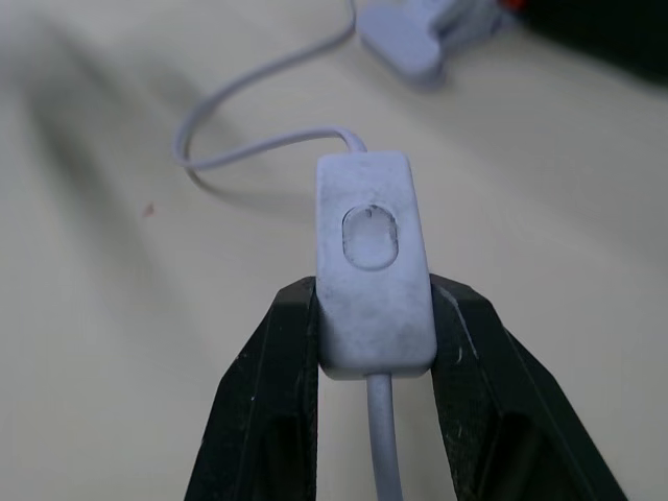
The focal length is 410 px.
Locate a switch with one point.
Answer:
x=371, y=261
